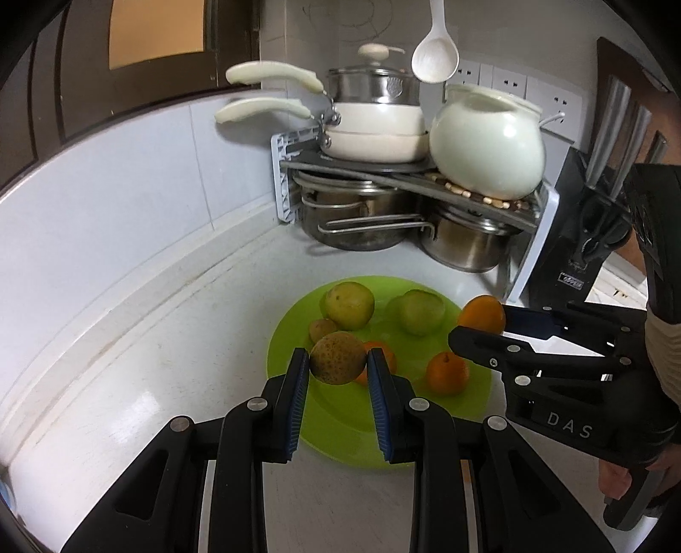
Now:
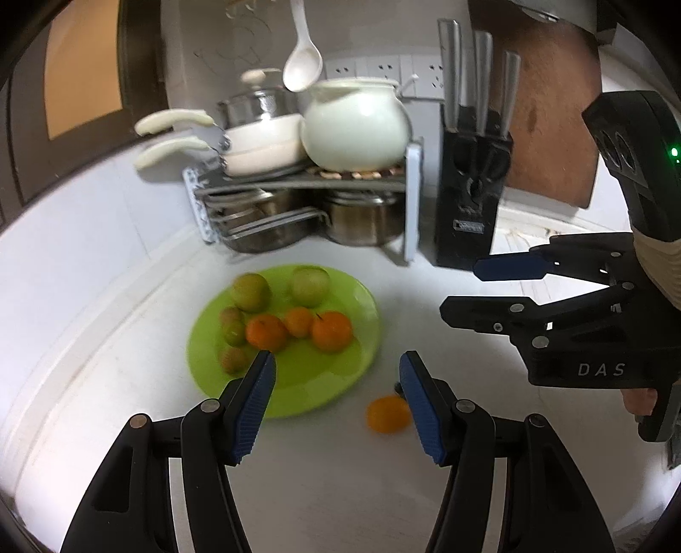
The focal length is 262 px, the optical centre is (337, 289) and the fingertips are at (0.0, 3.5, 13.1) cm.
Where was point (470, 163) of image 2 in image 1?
[597, 225]
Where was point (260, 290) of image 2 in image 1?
[367, 307]
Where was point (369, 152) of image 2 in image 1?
[502, 178]
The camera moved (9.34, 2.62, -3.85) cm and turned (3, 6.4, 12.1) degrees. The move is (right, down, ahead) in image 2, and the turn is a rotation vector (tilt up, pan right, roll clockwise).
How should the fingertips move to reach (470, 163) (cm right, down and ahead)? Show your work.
Match in image 1: (597, 225)
Lens distortion: too large to triangulate
Depth ≈ 24.9 cm
Right of the camera ≈ 15.4 cm
Down from the camera ≈ -14.5 cm
From the fingertips = (right, down, depth) − fingertips = (15.4, -14.5, 24.9) − (0.0, 3.5, 13.1) = (15.4, -18.0, 11.8) cm
If I closed now, would that point be between the fingertips? no
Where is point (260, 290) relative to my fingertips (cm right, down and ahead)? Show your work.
Match in image 1: (367, 307)
Lens distortion: small
With the camera's turn undone = (367, 307) rotated by (-3, -6.4, -12.1) degrees = (342, 317)
Disparity in x = 342 − 260 = 82 px
Pixels from centre = 342 − 337 = 5 px
Depth = (focal length × move right − pixels from centre × move ahead) ÷ disparity = (262 × 9.34 − 5 × (-3.85)) ÷ 82 = (2447.08 − (-19.25)) ÷ 82 = 2466.33 ÷ 82 = 30.1 cm
Right of the camera ≈ -9.1 cm
Down from the camera ≈ 0.1 cm
From the fingertips = (right, down, depth) − fingertips = (-9.1, 0.1, 30.1) − (0.0, 3.5, 13.1) = (-9.1, -3.4, 17.0) cm
If I closed now, would that point be between the fingertips? no
